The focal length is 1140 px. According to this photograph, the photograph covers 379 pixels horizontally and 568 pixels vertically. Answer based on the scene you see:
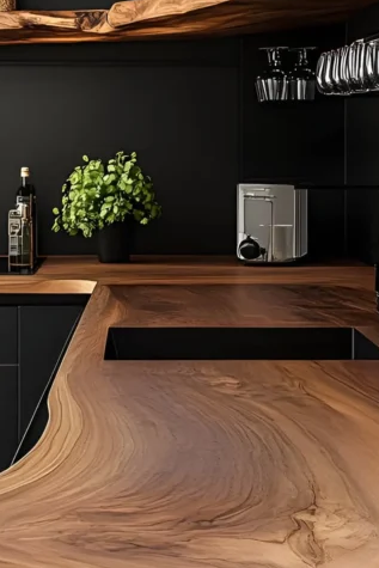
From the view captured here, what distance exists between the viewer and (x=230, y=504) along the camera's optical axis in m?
1.15

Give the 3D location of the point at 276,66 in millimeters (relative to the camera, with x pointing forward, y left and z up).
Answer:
(3416, -265, 659)

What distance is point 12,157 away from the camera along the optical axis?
365 centimetres

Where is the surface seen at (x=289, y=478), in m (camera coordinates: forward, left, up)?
(1.23, -0.11, -0.21)

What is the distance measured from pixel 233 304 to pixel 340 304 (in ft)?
0.79

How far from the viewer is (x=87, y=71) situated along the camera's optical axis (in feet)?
11.9

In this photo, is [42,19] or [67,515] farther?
[42,19]

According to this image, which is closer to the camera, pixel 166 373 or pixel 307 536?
pixel 307 536

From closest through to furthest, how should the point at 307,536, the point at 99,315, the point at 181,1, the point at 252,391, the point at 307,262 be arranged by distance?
the point at 307,536 → the point at 252,391 → the point at 99,315 → the point at 181,1 → the point at 307,262

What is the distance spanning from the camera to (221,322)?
2304 millimetres

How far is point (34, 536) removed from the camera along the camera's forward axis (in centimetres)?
104

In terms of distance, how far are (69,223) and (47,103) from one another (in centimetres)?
48

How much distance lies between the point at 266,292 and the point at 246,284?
0.60 ft

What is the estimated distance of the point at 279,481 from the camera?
122cm

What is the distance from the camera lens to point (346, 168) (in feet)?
12.0

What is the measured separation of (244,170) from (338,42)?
0.51 metres

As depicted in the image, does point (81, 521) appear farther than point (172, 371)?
No

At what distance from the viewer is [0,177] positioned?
144 inches

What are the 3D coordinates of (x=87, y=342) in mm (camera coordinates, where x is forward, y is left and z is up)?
(2098, 185, -106)

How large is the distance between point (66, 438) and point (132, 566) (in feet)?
1.51

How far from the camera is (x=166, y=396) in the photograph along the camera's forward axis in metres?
1.65

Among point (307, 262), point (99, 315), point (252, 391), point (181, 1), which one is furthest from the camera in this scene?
point (307, 262)

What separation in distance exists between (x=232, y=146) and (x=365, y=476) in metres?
2.51
